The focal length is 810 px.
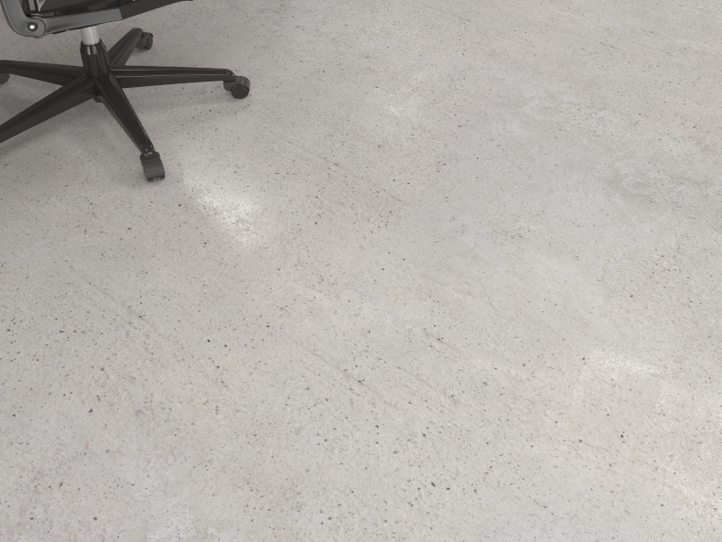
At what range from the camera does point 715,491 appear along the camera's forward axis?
146 centimetres

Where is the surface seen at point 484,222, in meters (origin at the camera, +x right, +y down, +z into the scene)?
(0.31, -0.12, 2.00)

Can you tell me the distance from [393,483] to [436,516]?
10 cm

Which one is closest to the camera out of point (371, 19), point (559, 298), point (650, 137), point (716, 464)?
point (716, 464)

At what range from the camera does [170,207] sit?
204 cm

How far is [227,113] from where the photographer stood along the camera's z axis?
7.72ft

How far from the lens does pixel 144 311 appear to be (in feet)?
5.83

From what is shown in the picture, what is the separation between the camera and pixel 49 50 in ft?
8.56

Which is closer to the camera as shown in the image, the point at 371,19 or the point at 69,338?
the point at 69,338

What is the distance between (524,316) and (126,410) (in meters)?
0.84

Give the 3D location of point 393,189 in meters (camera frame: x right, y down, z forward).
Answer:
(0.08, -0.21, 2.09)

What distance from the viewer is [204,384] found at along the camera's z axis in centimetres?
164

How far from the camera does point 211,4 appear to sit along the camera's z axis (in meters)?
2.87

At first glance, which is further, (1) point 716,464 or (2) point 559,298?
(2) point 559,298

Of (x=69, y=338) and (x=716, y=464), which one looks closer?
(x=716, y=464)

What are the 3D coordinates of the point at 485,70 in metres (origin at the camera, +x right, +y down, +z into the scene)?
(0.40, -0.64, 2.56)

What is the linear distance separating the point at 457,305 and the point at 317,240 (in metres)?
0.39

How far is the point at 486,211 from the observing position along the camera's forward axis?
6.68 ft

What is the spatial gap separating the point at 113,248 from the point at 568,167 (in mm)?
1195

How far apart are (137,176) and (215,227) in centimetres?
31

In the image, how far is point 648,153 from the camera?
2.23m

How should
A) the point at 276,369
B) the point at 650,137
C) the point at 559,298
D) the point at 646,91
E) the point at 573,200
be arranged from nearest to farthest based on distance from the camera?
1. the point at 276,369
2. the point at 559,298
3. the point at 573,200
4. the point at 650,137
5. the point at 646,91

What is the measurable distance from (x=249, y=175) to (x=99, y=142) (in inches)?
17.7
